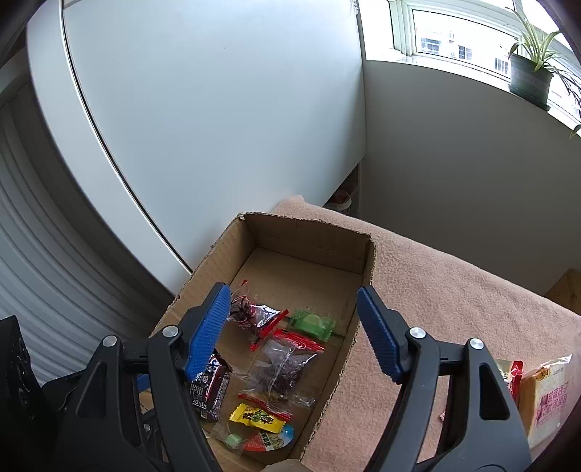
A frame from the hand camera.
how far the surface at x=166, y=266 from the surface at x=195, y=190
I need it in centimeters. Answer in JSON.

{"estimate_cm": 9.7}

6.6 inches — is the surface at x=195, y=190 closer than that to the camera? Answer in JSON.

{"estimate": false}

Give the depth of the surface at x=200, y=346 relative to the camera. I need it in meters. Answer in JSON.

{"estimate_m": 0.073}

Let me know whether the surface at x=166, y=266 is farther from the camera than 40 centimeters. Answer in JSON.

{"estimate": false}

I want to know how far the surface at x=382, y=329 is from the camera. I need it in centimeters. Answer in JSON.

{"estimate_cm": 7.6}

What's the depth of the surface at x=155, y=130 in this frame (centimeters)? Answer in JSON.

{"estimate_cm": 17.5}

